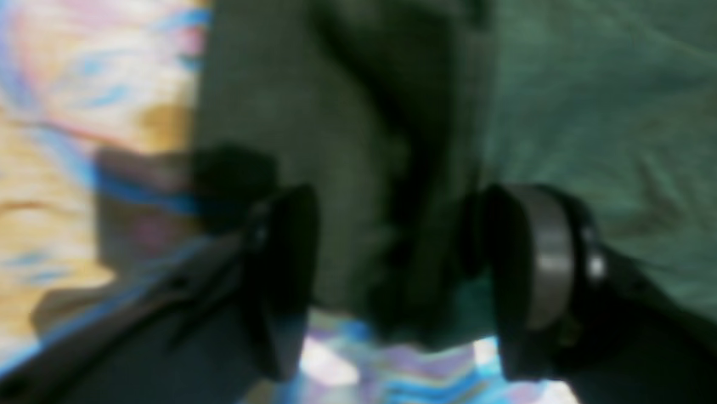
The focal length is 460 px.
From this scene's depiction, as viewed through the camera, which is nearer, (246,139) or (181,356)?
(181,356)

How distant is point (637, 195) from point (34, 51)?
0.162 meters

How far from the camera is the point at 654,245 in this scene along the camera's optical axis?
122 millimetres

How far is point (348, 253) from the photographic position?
0.404 ft

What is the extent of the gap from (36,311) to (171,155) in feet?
0.175

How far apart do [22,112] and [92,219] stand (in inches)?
1.19

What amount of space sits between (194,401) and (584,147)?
0.368 feet

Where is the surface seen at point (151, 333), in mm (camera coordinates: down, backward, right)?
(19, -70, -30)

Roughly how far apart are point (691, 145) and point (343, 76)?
0.102 metres

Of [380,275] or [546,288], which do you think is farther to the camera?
[380,275]

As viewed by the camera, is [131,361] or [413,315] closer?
[131,361]

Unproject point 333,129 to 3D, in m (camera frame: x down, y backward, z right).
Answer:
(-0.018, -0.122, -0.006)

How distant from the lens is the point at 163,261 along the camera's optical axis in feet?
0.432

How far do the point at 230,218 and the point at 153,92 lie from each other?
1.50 inches

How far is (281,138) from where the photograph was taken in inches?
4.78

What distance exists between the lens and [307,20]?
12.1cm

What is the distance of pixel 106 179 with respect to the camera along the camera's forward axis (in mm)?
130

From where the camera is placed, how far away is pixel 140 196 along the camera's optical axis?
0.131 metres

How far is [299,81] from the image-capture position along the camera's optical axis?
12.2cm

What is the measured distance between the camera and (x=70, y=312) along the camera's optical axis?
130 mm

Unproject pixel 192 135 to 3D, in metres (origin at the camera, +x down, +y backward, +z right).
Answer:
(-0.017, -0.131, -0.043)
